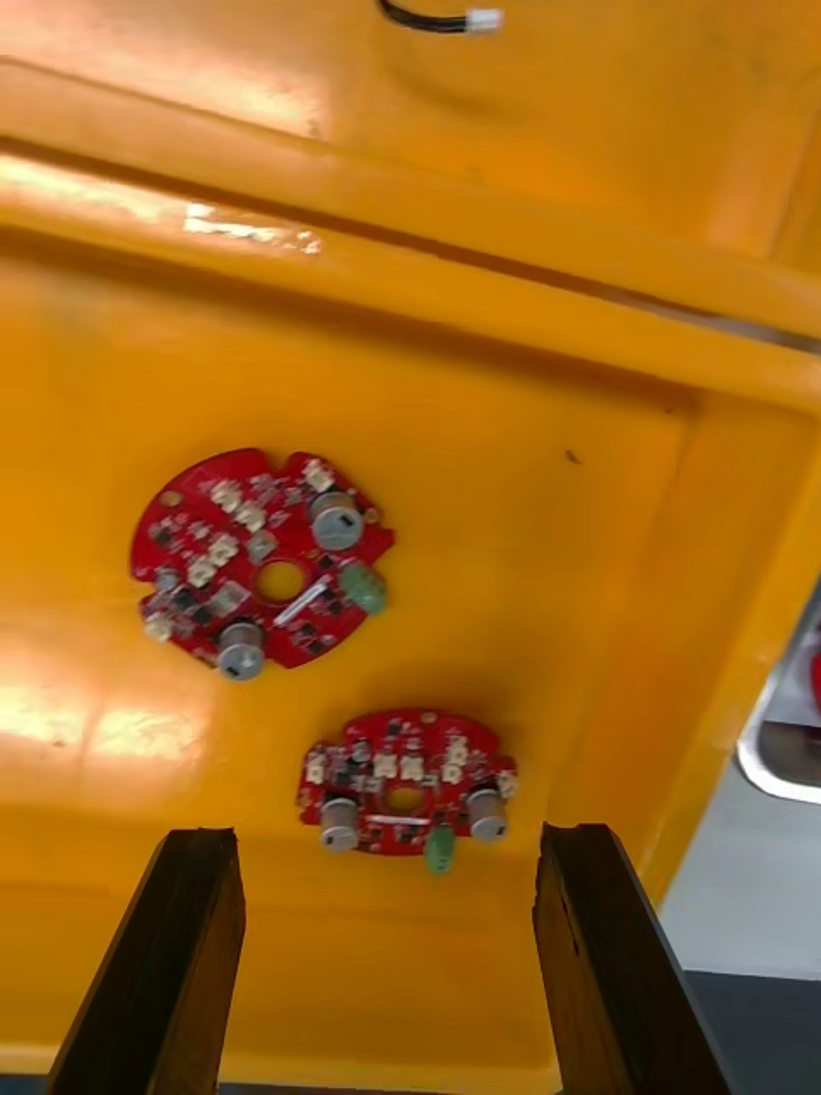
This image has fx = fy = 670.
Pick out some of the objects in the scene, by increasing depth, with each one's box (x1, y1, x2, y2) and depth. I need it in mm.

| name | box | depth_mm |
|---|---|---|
| yellow plastic tray | [0, 0, 821, 263] | 217 |
| red circuit board | [130, 448, 395, 667] | 236 |
| yellow plastic tray | [0, 43, 821, 1095] | 261 |
| red circuit board | [298, 708, 517, 855] | 276 |

